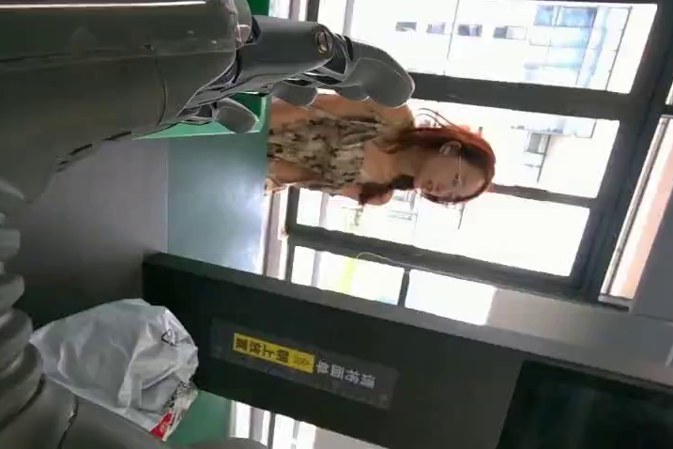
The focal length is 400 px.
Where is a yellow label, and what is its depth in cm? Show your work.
Pixel: (250, 346)
Edges: (232, 341), (315, 364)
Size in the image = sqrt((315 - 232)^2 + (364 - 341)^2) = 86 px
Actual size ≈ 9.2 cm
Depth = focal length * actual size / size in the image = 400 * 9.2 / 86 = 42.8 cm
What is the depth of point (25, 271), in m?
0.305
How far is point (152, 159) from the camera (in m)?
0.438
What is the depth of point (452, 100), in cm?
210.8
